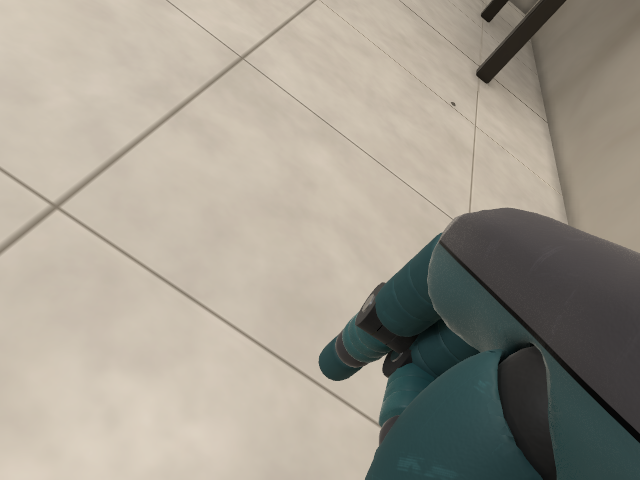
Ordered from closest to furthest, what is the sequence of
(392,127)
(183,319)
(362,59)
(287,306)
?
(183,319) → (287,306) → (392,127) → (362,59)

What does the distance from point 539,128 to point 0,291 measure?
5.426ft

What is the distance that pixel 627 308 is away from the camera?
69 mm

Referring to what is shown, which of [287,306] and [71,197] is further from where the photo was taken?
[287,306]

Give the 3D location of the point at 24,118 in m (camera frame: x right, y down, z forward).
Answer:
(-0.310, -0.128, 0.584)

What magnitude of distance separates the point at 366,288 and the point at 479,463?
26.00 inches

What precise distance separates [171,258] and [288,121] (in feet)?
1.281

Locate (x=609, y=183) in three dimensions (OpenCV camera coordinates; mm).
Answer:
(674, -132, 1296)

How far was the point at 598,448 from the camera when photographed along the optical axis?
61mm

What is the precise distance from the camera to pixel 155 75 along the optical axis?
2.508 ft

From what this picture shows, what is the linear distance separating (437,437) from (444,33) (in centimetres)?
191.7

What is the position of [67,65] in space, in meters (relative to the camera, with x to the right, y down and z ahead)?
(-0.306, -0.212, 0.675)

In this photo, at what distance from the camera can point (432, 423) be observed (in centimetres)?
8.2

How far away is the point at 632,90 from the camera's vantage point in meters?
1.484

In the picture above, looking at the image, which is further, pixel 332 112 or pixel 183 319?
pixel 332 112

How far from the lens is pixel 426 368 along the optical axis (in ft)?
0.518

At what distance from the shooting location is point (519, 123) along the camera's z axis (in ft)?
5.428

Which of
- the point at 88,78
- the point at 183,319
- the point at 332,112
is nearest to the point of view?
the point at 183,319

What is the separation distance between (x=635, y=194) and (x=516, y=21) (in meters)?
1.936

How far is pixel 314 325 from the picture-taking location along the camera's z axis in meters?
0.636

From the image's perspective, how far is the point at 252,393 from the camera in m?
0.531

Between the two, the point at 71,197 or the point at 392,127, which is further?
the point at 392,127

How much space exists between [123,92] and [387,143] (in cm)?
51.1
